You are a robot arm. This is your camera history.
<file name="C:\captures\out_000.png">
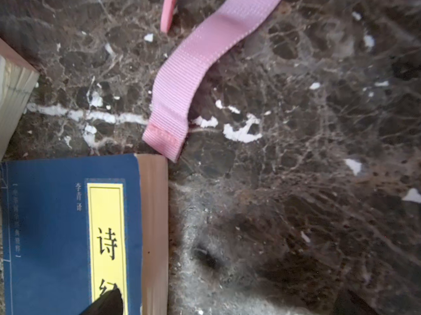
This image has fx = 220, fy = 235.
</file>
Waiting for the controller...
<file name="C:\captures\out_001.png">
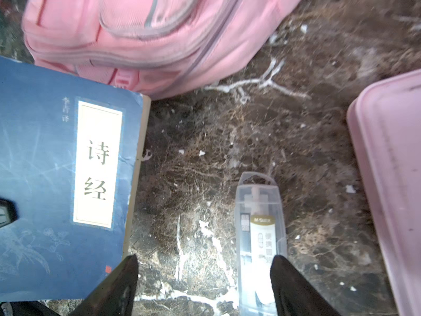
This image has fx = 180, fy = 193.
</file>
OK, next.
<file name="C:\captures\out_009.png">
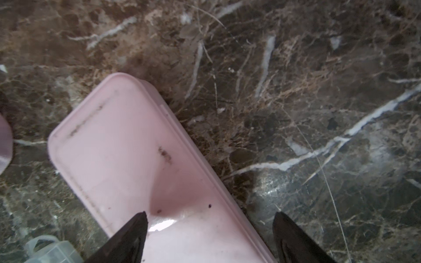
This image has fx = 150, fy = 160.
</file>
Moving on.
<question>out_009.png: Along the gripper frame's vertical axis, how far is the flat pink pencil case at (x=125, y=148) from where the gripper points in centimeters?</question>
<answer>3.4 cm up in the wrist view.</answer>
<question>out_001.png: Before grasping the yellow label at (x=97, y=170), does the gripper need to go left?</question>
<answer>Yes.</answer>
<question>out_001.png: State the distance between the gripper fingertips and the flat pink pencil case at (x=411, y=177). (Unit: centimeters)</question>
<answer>approx 15.5 cm</answer>
